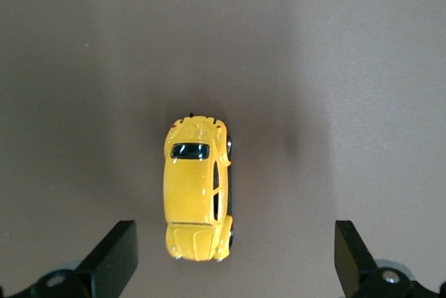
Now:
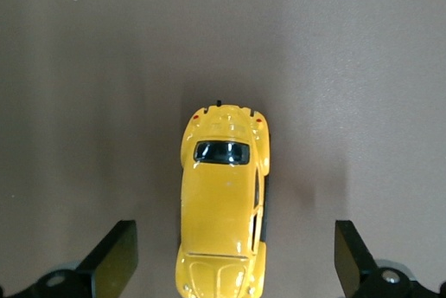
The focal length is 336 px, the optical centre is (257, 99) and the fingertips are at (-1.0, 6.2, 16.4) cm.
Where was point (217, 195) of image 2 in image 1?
[188, 181]
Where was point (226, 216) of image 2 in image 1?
[196, 196]
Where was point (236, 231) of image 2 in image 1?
[203, 206]
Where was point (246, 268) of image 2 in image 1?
[213, 233]
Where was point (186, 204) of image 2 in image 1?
[167, 189]
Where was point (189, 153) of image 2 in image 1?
[168, 153]
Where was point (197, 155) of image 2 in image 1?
[173, 154]
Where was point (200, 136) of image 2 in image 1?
[176, 140]
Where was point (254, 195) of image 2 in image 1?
[213, 180]
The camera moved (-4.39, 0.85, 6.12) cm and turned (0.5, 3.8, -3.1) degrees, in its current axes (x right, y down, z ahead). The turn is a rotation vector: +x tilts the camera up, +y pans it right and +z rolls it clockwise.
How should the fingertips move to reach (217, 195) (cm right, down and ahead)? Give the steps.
In image 1: (188, 181)
Lens distortion: small
Corrected for the turn = (188, 181) rotated by (-0.5, -3.8, 3.1) degrees = (160, 181)
Disparity in x = 160 − 217 = -57 px
Pixels from centre = 160 − 257 = -97 px
Depth = (focal length × move right − pixels from centre × move ahead) ÷ disparity = (336 × (-4.39) − (-97) × 6.12) ÷ (-57) = (-1475.04 − (-593.64)) ÷ (-57) = -881.4 ÷ (-57) = 15.5 cm
Right of the camera = (x − centre x) × depth ÷ focal length = (217 − 257) × 15.5 ÷ 336 = -1.8 cm
Down from the camera = (y − centre y) × depth ÷ focal length = (195 − 99) × 15.5 ÷ 336 = 4.4 cm
From the fingertips = (right, down, depth) − fingertips = (-1.8, 4.4, 15.5) − (-1.0, 6.2, 16.4) = (-0.8, -1.8, -0.9) cm
Between the fingers? no
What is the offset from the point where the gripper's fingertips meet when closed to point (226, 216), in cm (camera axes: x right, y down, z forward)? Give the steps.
In image 1: (196, 196)
Lens distortion: small
Corrected for the turn = (196, 196) rotated by (-0.5, -3.8, 3.1) degrees = (167, 197)
Disparity in x = 167 − 226 = -59 px
Pixels from centre = 167 − 257 = -90 px
Depth = (focal length × move right − pixels from centre × move ahead) ÷ disparity = (336 × (-4.39) − (-90) × 6.12) ÷ (-59) = (-1475.04 − (-550.8)) ÷ (-59) = -924.24 ÷ (-59) = 15.7 cm
Right of the camera = (x − centre x) × depth ÷ focal length = (226 − 257) × 15.7 ÷ 336 = -1.4 cm
Down from the camera = (y − centre y) × depth ÷ focal length = (216 − 99) × 15.7 ÷ 336 = 5.5 cm
From the fingertips = (right, down, depth) − fingertips = (-1.4, 5.5, 15.7) − (-1.0, 6.2, 16.4) = (-0.4, -0.7, -0.7) cm
Between the fingers? yes
